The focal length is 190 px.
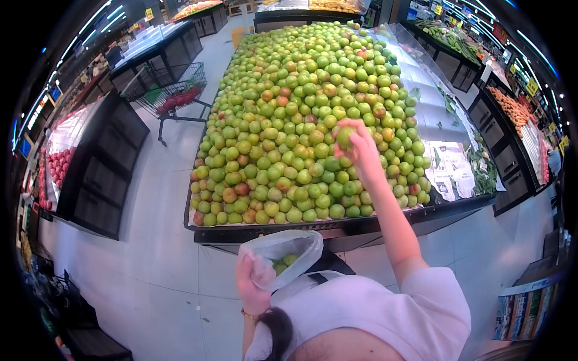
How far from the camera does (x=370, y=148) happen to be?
0.294m

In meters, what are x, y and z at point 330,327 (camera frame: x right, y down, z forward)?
(0.049, 0.182, 0.186)

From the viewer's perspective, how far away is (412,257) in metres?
0.286

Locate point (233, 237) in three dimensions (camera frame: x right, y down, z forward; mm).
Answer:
(-196, 169, 581)

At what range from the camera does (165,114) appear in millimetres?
1441

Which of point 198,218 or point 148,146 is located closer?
point 198,218

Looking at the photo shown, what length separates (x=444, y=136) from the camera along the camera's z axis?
1.991 feet

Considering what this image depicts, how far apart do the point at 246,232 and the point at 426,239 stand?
1.560m

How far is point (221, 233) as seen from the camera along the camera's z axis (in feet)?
1.863

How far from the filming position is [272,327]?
205 millimetres

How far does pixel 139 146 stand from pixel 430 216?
265.0 cm

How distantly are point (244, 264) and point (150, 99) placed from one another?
6.050 ft

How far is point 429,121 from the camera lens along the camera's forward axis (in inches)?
23.16

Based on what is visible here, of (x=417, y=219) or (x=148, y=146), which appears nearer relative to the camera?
(x=417, y=219)

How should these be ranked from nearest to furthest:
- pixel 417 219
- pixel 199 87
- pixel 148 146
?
1. pixel 417 219
2. pixel 199 87
3. pixel 148 146

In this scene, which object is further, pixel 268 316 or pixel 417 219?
pixel 417 219

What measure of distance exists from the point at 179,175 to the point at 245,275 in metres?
1.629

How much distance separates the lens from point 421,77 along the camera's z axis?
57.0 centimetres

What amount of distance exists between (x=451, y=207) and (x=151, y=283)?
7.075 ft

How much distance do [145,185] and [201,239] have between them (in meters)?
1.587

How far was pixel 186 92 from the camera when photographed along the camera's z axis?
1299mm

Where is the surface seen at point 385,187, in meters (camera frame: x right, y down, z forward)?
(0.168, 0.001, 0.301)

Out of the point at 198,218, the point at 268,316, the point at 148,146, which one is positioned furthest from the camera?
the point at 148,146
